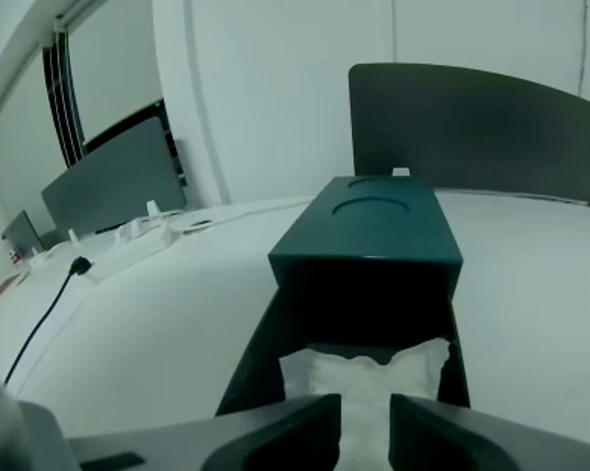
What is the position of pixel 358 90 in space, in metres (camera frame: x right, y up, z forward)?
(0.100, 0.275, 0.399)

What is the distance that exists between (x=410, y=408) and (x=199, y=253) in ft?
1.317

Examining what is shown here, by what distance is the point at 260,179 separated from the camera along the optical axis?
0.654 m

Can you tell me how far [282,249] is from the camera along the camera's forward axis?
19.7 centimetres

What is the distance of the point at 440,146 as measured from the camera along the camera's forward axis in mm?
396

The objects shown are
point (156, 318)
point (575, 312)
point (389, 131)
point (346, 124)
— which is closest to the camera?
point (575, 312)

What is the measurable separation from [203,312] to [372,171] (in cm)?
39.7

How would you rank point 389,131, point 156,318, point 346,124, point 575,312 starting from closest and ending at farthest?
point 575,312
point 156,318
point 389,131
point 346,124

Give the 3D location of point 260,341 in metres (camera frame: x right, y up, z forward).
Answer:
(-0.026, -0.069, 0.147)

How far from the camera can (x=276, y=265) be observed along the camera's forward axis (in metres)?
0.194

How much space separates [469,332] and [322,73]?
1.914 feet

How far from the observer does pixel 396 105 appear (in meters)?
0.390

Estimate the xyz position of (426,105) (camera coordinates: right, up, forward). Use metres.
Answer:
(0.225, 0.259, 0.371)

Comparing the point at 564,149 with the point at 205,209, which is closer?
the point at 564,149

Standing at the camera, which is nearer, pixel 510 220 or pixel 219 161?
pixel 510 220

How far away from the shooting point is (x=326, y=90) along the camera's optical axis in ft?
1.678

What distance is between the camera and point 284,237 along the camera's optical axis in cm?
21.6

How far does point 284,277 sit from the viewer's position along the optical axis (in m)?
0.196

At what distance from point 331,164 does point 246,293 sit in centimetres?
42.1

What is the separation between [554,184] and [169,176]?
946 millimetres

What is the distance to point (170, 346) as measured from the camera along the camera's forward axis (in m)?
0.234

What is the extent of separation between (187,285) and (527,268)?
46.0 centimetres
